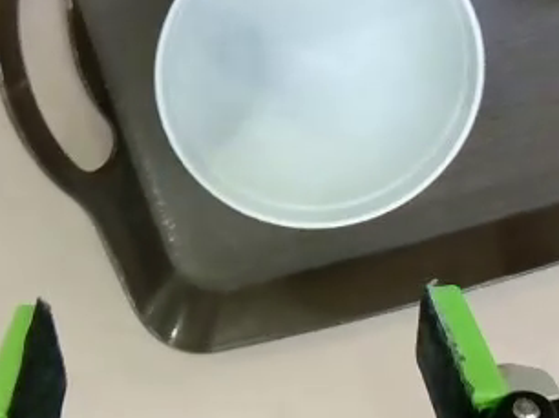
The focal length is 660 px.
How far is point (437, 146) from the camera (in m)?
0.241
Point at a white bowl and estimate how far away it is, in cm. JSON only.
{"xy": [318, 66], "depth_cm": 26.7}
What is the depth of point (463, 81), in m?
0.235
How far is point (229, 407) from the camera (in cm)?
35.3
